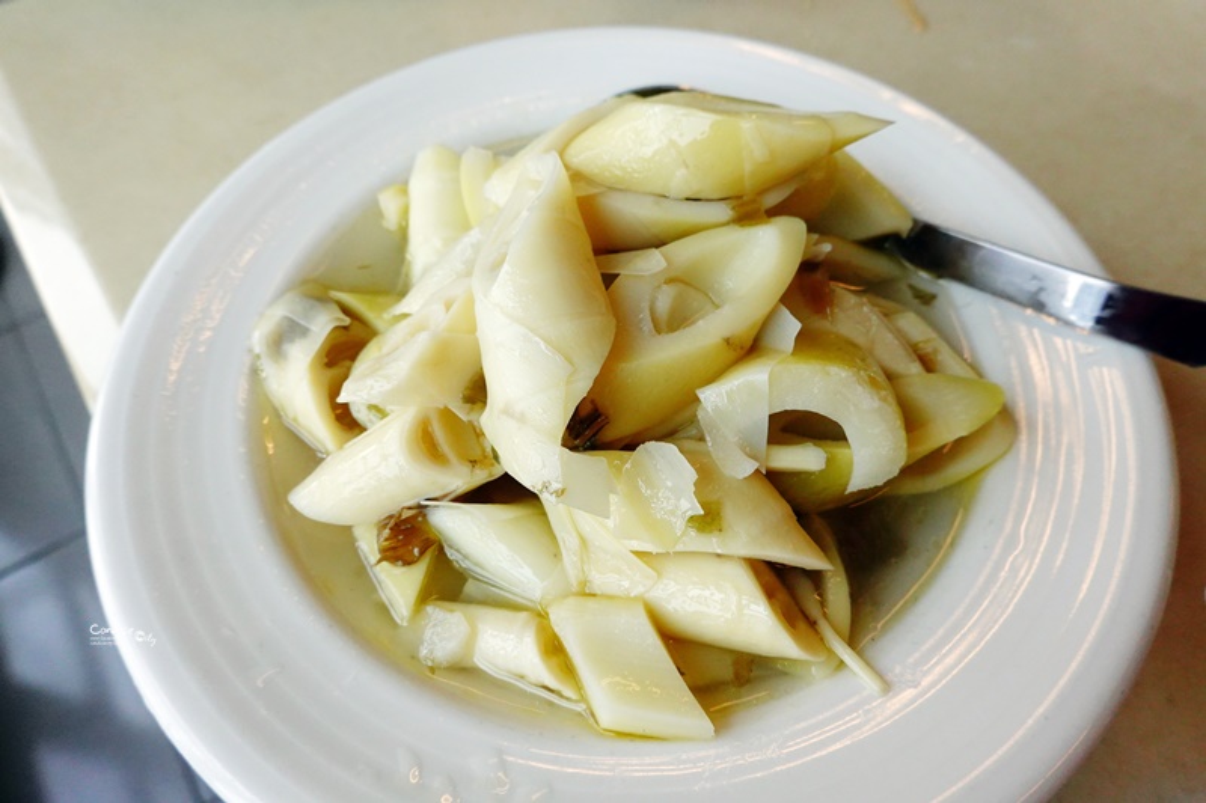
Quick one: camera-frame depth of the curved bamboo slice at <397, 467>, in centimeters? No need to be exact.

23 cm

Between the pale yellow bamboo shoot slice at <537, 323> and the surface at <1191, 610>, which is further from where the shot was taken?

the surface at <1191, 610>

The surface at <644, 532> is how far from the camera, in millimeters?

219 mm

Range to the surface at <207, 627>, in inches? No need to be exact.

9 in

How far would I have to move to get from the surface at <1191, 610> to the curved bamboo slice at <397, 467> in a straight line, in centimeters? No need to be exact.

18 cm

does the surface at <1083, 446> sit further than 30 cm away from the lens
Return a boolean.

false

